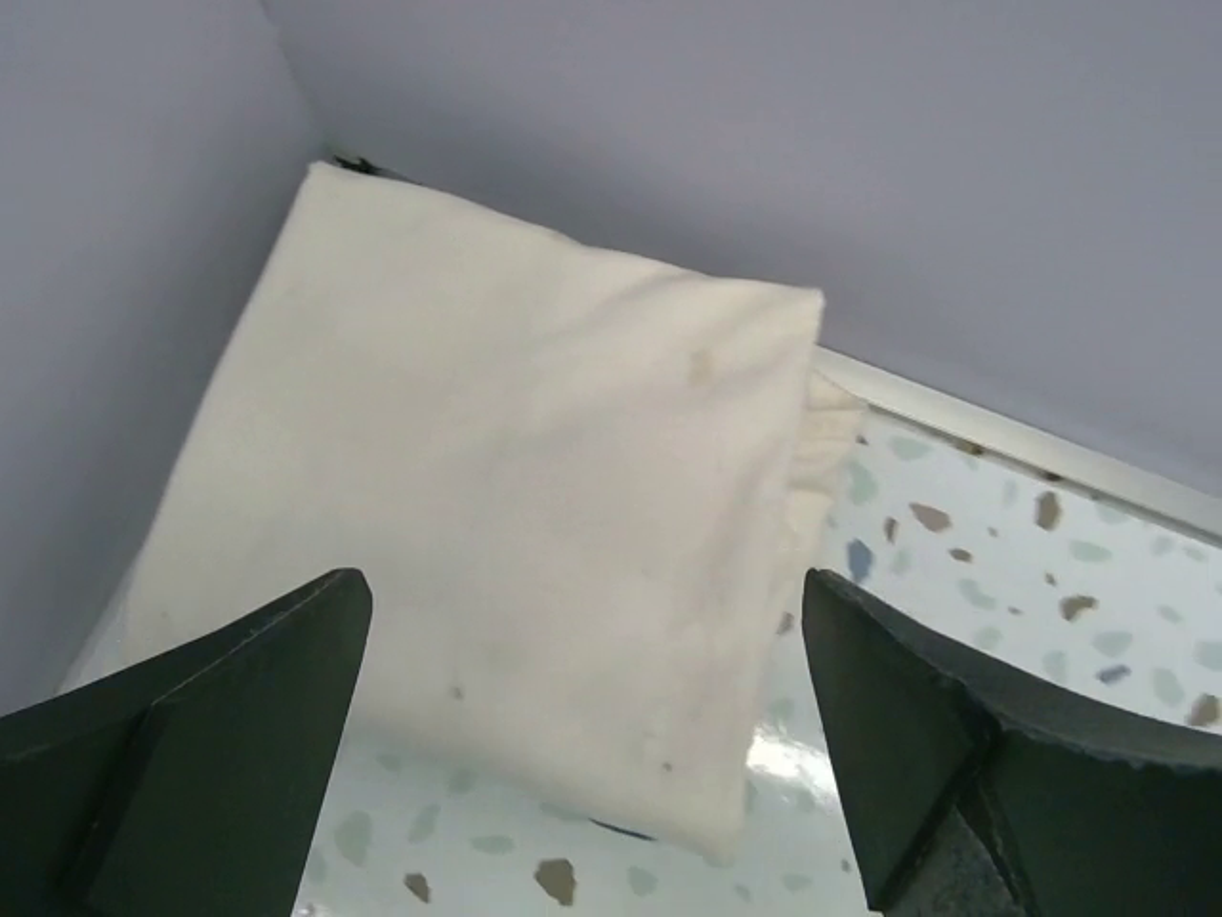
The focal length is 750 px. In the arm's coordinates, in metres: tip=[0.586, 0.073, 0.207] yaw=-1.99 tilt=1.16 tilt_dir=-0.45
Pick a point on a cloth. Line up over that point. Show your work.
Cloth: pixel (569, 449)
Spot straight below the gripper: (567, 643)
Gap right in the image ≈ -0.001 m
Gap up in the image ≈ 0.076 m
Image right, in the arm's axes = (cos(yaw), sin(yaw)) = (cos(-1.99), sin(-1.99)) = (-0.407, -0.913)
Image up, in the arm's axes = (-sin(yaw), cos(yaw)) = (0.913, -0.407)
Move = gap right × image right + gap up × image up = -0.001 × (-0.407, -0.913) + 0.076 × (0.913, -0.407) = (0.070, -0.030) m
Goal = tip + move = (0.586, 0.073) + (0.070, -0.030) = (0.656, 0.043) m
Distance to move = √(0.070² + (-0.030)²) = 0.076 m
Lined up before moving (within 0.02 m)? 0.076 ≥ 0.02, so no
